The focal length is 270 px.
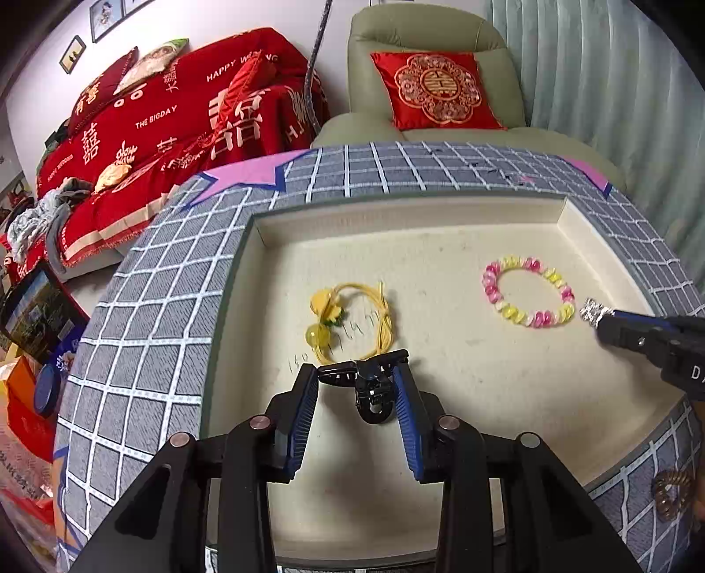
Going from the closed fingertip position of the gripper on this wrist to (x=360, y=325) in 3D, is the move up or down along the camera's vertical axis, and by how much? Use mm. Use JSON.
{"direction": "up", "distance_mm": 21}

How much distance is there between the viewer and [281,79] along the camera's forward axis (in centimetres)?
84.2

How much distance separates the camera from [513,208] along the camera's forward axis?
0.651ft

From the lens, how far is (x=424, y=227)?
208 millimetres

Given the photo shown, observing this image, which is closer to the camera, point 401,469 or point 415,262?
point 401,469

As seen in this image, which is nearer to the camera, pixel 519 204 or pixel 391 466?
pixel 391 466

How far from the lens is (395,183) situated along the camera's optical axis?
0.872ft

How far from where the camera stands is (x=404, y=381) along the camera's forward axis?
3.92 inches

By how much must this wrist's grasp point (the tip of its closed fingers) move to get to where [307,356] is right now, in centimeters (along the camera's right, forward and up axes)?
(-2.6, 1.6, 0.5)

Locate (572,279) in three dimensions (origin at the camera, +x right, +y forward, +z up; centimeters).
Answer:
(17.2, 16.6, 1.8)

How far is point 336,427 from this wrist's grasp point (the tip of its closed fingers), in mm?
29

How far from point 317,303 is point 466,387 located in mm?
96

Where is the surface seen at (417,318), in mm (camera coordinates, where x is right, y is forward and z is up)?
(36, 156, -9)

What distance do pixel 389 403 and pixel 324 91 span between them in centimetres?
152.4

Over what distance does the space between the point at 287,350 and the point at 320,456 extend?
6.3cm

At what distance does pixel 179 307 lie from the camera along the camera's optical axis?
0.182 meters

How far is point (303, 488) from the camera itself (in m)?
0.103

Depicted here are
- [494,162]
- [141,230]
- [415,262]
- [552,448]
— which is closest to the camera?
[552,448]

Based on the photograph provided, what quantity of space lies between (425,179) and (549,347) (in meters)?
0.215

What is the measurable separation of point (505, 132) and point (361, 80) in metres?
0.575

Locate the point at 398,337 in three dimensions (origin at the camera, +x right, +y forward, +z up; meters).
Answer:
(0.024, 0.149, -0.020)

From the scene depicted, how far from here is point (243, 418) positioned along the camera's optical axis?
12.1 cm

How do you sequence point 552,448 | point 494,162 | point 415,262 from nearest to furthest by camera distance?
point 552,448 < point 415,262 < point 494,162

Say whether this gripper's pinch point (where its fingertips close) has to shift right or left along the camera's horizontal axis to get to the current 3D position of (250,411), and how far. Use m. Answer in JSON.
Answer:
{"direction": "left", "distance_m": 0.054}

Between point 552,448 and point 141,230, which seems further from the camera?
point 141,230

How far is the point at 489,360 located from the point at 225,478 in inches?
5.33

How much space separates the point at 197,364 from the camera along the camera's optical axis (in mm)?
150
